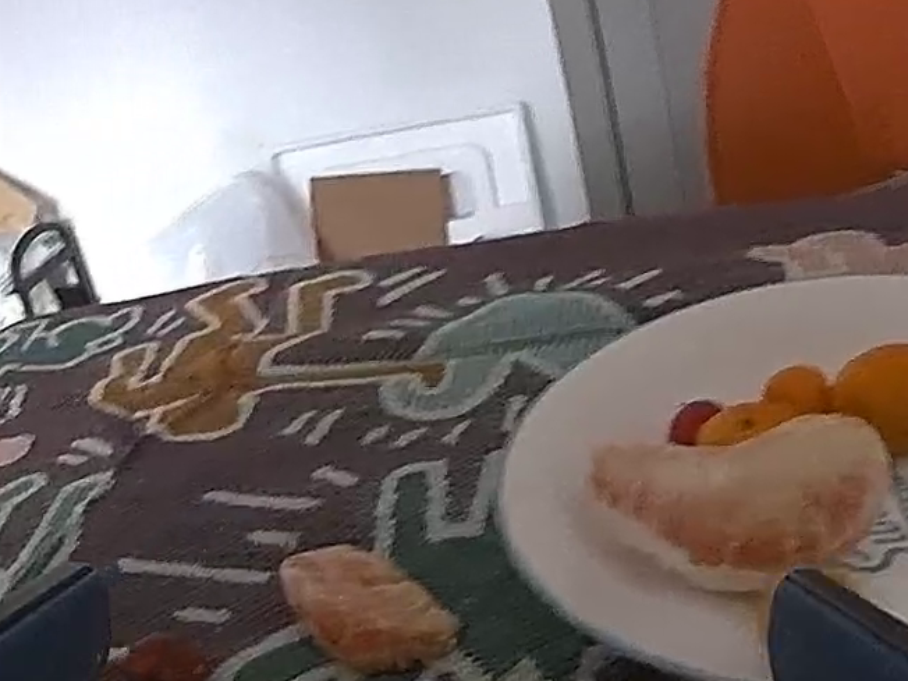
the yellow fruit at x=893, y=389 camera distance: 301 millimetres
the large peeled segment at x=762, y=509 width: 40 millimetres
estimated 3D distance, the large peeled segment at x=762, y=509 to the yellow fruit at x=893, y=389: 76 millimetres
